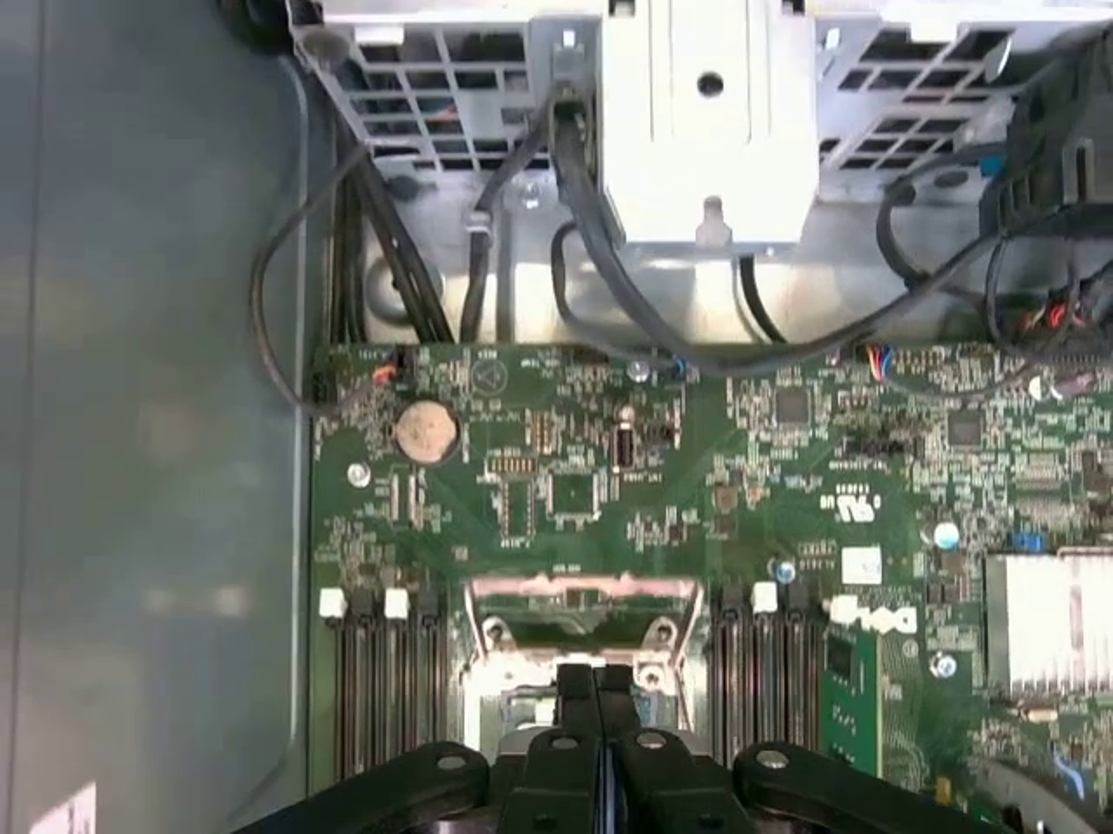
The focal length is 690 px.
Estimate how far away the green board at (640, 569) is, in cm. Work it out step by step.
True size: about 22.5 cm
Opposite edges: (312, 556), (983, 583)
Size in the image = sqrt((983 - 312)^2 + (583 - 556)^2) = 672 px
Distance = focal length * true size / size in the image = 690 * 22.5 / 672 = 23.1 cm
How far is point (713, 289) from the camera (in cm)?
24.8
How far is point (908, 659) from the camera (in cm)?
22.7
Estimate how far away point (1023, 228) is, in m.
0.18
